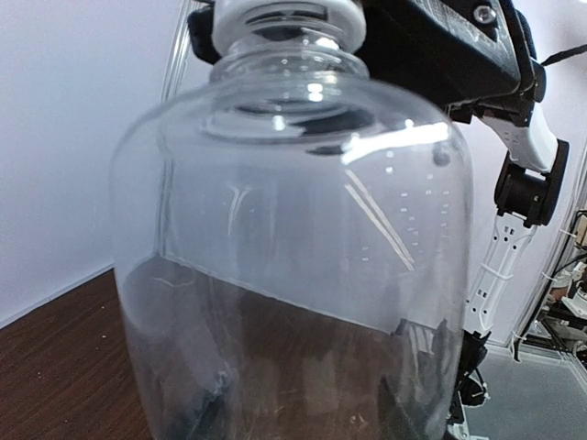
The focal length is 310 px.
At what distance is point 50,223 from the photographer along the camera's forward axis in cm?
45.8

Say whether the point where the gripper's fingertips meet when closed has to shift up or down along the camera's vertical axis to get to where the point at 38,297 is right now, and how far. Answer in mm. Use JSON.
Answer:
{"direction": "down", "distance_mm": 80}

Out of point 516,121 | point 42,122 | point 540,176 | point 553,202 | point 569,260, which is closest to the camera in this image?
point 516,121

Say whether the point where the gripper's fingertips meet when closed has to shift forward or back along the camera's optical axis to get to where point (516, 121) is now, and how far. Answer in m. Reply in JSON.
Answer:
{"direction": "forward", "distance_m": 0.120}

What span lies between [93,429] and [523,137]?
60.7 centimetres

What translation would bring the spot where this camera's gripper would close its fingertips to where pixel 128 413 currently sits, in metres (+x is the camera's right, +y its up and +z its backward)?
(-0.231, -0.193, -0.224)

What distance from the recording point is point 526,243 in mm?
368

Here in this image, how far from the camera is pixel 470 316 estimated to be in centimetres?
41.8

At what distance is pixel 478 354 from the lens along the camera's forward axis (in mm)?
412

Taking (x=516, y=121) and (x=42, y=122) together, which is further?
(x=42, y=122)

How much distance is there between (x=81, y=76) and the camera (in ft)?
1.414

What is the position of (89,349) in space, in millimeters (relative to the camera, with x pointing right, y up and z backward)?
(-343, -195, -393)

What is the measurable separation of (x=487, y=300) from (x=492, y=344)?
37.1 cm

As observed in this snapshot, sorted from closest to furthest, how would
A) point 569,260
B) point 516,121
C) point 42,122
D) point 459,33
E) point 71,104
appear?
1. point 459,33
2. point 516,121
3. point 42,122
4. point 71,104
5. point 569,260

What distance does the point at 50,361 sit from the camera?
33.6 cm

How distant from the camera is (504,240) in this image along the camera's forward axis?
1.266 ft

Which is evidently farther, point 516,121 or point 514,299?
point 514,299

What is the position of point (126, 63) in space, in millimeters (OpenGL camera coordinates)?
(-379, 357, -529)

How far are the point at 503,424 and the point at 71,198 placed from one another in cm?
92.8

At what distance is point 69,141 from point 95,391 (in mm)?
443

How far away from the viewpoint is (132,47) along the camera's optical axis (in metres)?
0.527

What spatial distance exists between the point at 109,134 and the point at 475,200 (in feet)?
2.647

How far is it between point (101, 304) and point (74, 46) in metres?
0.494

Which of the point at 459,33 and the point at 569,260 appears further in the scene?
the point at 569,260

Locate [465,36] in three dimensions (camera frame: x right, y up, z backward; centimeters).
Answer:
(4.4, 5.2, -6.4)

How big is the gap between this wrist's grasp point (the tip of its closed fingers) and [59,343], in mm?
507

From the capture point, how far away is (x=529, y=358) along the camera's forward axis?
23.63 inches
